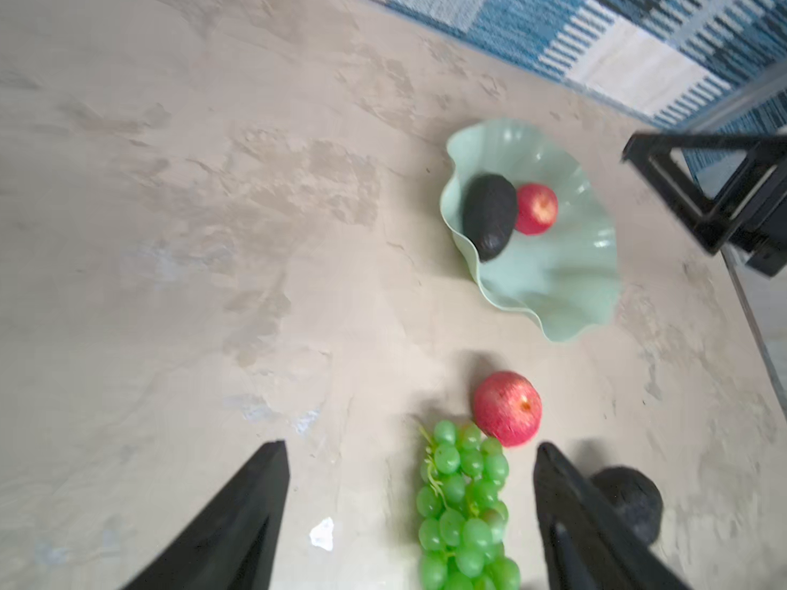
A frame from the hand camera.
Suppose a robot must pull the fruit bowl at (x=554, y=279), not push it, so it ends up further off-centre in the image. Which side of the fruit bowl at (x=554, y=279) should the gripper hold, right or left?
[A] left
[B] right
[B]
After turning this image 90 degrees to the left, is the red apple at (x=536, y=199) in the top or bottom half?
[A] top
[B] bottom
[A]
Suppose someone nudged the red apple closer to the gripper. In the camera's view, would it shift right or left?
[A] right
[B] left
[B]
